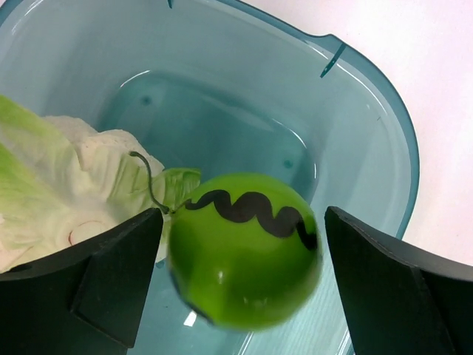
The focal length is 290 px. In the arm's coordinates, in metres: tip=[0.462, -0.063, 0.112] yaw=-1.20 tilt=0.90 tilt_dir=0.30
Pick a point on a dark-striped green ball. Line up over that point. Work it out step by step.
Dark-striped green ball: at (244, 251)
Going straight down, the gripper lands at: (242, 215)
Gap right in the picture ≈ -0.001 m
Gap up in the picture ≈ -0.013 m
Picture right, in the arm's axes = (cos(yaw), sin(yaw)) = (cos(-1.20), sin(-1.20)) = (0.362, -0.932)
Picture up, in the arm's axes = (-sin(yaw), cos(yaw)) = (0.932, 0.362)
Move = gap right * picture right + gap up * picture up = -0.001 * (0.362, -0.932) + (-0.013) * (0.932, 0.362) = (-0.012, -0.004) m
New position = tip + move = (0.462, -0.063) + (-0.012, -0.004) = (0.450, -0.067) m
Length of the move = sqrt((-0.012)^2 + (-0.004)^2) = 0.013 m
Lined up before moving (within 0.02 m)? 0.013 < 0.02, so yes
